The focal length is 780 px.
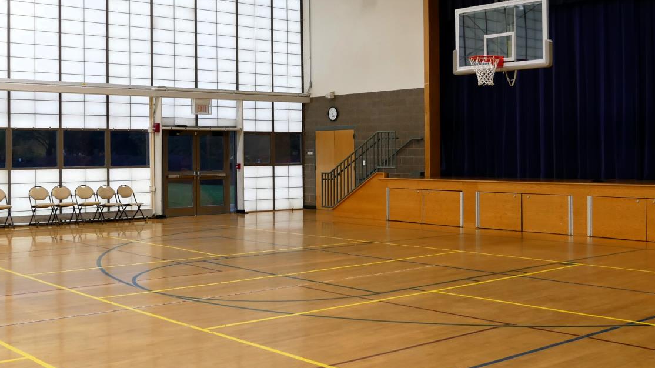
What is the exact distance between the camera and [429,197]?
16.8 meters

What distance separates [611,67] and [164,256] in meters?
9.98

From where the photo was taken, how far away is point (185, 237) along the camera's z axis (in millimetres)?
14521

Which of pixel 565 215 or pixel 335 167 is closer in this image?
pixel 565 215

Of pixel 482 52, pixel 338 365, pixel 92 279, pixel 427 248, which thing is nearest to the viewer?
pixel 338 365

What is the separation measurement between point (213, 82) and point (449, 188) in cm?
706

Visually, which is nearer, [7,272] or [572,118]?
[7,272]

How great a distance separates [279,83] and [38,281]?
12627 millimetres

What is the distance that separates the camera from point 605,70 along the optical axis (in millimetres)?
16186

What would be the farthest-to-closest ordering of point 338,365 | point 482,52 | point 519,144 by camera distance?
point 519,144 → point 482,52 → point 338,365

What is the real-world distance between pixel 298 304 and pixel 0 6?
1202 cm

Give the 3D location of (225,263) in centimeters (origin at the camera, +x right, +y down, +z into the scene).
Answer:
(-143, 110, 1099)

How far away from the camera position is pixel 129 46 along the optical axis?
1840 cm

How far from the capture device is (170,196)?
1940cm

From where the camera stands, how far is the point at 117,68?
18231mm

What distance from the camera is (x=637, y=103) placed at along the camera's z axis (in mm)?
15657

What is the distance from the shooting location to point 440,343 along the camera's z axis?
6.24 m

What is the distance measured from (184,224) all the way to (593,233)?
8.50 meters

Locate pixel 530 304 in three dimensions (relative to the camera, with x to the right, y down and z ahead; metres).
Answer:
(1.98, 1.18, 7.80)

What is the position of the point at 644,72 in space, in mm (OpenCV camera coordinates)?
(6312, -2228, 15615)

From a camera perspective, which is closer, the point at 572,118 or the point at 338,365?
the point at 338,365

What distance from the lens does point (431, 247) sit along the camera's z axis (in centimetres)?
1277

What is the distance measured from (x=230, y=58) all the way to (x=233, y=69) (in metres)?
0.29
